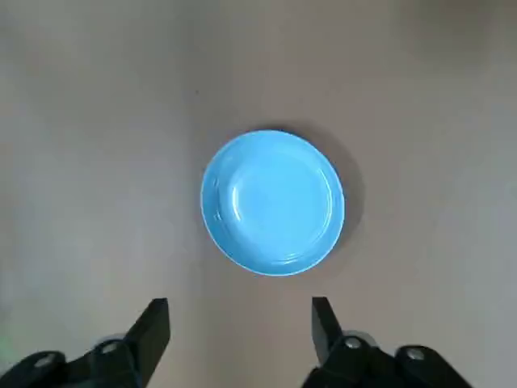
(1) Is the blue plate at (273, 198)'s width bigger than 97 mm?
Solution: yes
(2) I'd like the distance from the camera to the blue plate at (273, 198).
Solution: The range from the camera to the blue plate at (273, 198) is 422 mm.
